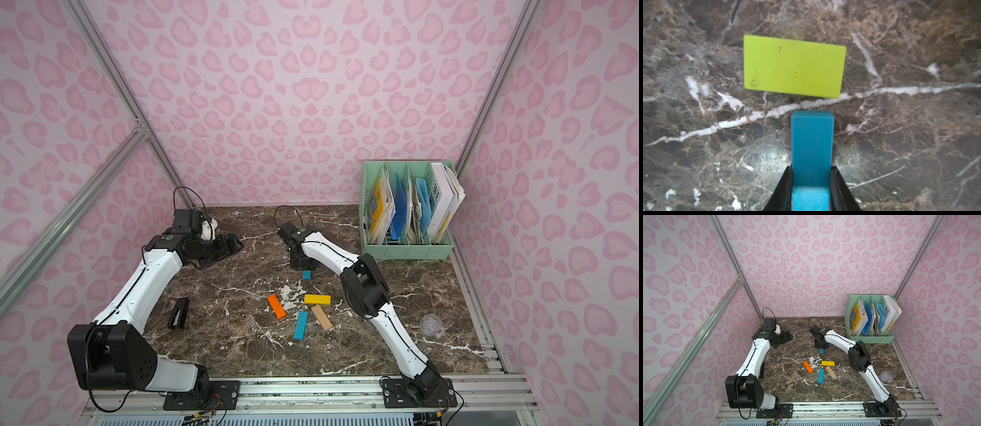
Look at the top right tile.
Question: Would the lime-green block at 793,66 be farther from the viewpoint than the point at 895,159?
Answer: No

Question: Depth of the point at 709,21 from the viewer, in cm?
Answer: I'd say 8 cm.

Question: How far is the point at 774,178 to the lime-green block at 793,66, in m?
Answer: Roughly 0.09 m in a straight line.

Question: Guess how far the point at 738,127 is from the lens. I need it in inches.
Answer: Approximately 4 in.

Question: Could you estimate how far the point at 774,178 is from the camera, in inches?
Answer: The camera is 4 in from the point at 774,178.

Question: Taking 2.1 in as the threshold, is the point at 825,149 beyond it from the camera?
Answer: Yes

